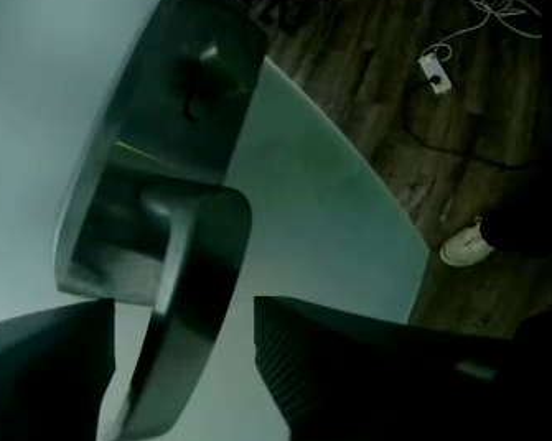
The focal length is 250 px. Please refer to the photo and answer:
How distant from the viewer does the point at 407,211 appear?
986 millimetres

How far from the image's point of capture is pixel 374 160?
1.104 metres

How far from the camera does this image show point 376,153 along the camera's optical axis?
3.617 feet

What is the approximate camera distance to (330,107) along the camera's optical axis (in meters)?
1.286

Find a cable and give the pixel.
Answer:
(490,12)

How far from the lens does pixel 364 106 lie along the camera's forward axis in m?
1.167

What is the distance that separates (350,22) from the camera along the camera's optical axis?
128.0cm

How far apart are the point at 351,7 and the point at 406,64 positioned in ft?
2.083

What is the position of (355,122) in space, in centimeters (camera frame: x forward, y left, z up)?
(118.6, -39.9, 45.3)

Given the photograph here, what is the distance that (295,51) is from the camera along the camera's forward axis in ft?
4.965

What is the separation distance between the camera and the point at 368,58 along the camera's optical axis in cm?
118.5

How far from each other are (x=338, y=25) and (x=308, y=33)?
229 millimetres

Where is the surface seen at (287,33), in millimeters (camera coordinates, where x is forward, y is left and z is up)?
(1596, -177, 1361)

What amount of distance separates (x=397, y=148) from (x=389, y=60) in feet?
1.578
